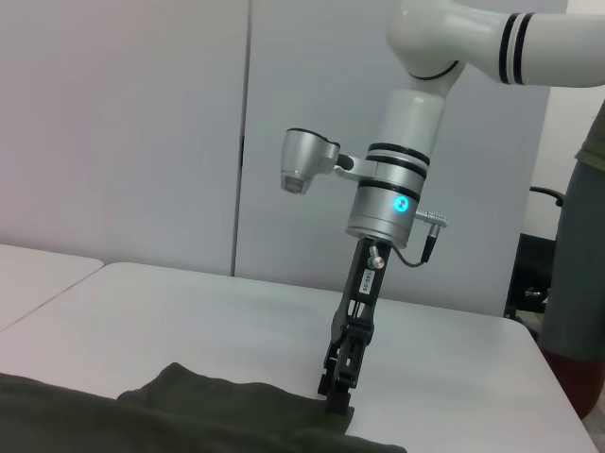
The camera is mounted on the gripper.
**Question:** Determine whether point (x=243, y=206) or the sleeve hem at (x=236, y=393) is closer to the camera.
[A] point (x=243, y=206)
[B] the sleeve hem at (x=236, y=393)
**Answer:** B

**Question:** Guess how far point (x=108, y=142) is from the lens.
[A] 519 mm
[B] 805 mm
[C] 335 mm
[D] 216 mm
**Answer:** B

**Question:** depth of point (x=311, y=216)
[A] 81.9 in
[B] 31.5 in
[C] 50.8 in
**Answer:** B

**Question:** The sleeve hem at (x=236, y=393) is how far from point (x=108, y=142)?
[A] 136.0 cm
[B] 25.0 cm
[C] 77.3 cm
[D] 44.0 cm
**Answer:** D

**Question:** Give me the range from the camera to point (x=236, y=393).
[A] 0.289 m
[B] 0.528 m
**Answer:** B

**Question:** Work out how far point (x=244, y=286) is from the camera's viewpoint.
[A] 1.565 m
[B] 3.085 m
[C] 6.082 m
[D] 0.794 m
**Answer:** D

